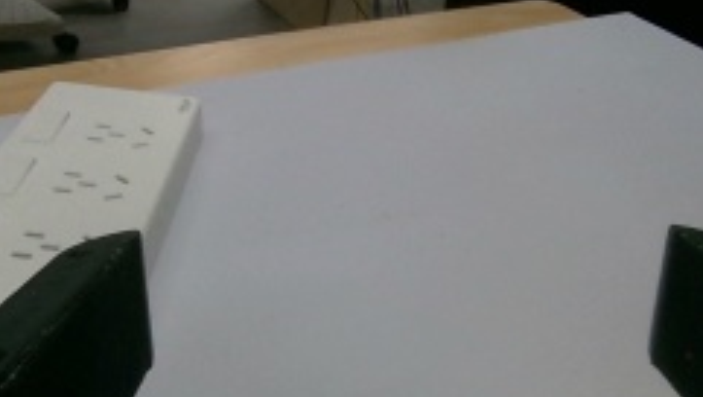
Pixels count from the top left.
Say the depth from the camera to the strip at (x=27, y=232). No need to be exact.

26 cm

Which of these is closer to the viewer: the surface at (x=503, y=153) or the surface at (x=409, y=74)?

the surface at (x=503, y=153)

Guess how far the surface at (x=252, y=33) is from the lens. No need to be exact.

198 cm

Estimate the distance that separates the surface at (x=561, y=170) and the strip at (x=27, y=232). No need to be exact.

30 cm

